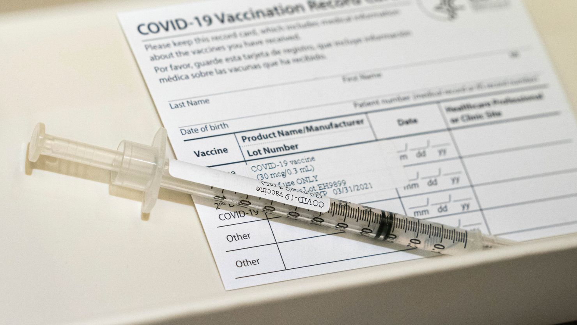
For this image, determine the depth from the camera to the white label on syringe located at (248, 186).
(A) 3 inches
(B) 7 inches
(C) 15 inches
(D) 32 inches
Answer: B
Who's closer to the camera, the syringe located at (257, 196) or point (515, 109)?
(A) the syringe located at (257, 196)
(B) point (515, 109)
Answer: A
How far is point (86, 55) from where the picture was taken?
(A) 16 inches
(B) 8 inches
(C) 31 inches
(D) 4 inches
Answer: B
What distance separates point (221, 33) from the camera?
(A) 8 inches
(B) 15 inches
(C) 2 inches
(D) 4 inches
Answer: A
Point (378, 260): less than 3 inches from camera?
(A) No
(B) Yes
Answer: A
